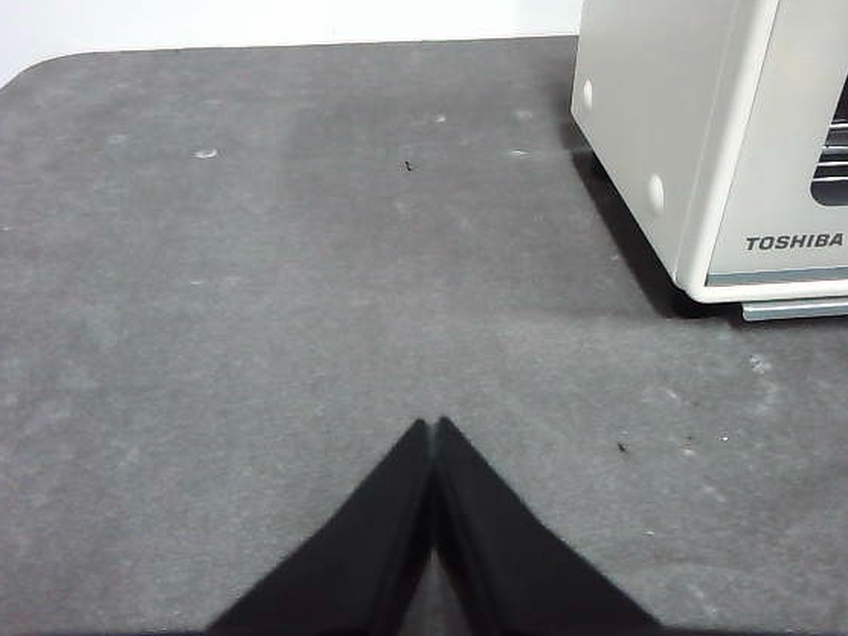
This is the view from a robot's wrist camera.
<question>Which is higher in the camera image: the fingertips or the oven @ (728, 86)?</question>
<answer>the oven @ (728, 86)</answer>
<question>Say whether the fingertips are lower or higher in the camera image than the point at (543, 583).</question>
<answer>higher</answer>
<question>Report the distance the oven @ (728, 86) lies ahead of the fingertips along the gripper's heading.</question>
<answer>approximately 15.6 cm</answer>
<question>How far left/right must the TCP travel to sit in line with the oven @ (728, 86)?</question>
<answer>10.6 cm right</answer>
